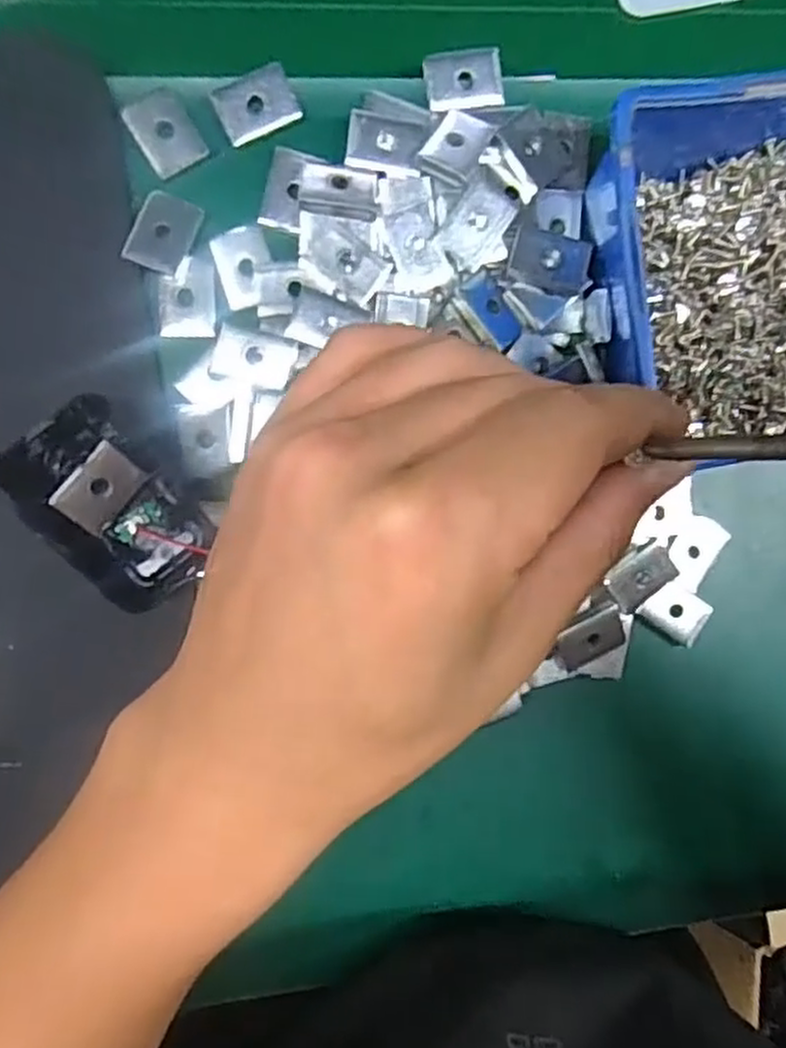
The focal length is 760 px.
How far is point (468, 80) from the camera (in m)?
0.278
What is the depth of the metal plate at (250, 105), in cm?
27.1
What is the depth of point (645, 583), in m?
0.294
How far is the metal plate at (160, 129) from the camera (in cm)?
26.7
